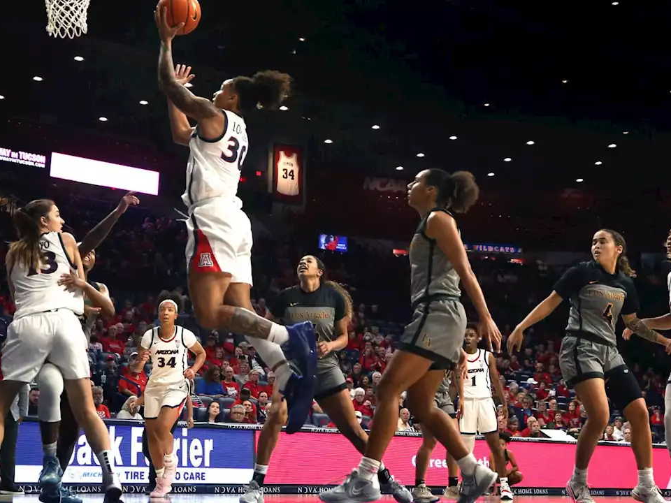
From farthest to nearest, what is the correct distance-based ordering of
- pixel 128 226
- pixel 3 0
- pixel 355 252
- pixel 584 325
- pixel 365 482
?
pixel 355 252
pixel 128 226
pixel 3 0
pixel 584 325
pixel 365 482

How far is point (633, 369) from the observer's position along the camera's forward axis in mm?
27797

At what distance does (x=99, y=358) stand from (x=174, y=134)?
1013cm

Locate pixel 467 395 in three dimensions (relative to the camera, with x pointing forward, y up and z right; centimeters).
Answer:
(1102, -194, 178)

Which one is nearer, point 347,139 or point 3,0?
point 3,0

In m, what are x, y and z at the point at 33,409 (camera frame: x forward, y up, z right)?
(11.49, -2.16, -4.12)

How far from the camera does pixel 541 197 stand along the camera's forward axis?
33.3 meters

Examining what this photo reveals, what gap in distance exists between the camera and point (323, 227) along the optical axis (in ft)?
100

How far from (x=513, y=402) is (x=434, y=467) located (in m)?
5.93

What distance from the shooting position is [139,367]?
892 centimetres

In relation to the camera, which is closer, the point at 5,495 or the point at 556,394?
the point at 5,495

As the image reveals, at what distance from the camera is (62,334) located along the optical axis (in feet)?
18.1

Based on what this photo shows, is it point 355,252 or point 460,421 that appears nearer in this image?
point 460,421

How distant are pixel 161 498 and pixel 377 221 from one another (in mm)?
24847

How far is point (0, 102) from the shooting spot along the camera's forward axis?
2480cm

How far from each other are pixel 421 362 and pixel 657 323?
12.2ft

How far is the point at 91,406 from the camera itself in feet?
18.3

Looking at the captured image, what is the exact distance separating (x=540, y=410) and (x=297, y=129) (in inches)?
554

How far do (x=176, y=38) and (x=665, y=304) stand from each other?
21.1 m

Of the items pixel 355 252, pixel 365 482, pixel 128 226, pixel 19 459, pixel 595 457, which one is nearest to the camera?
pixel 365 482

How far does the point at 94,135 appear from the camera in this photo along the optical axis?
2542 cm

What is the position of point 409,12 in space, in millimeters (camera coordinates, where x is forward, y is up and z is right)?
(20139, 5860, 1806)

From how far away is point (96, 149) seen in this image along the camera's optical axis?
25339 millimetres
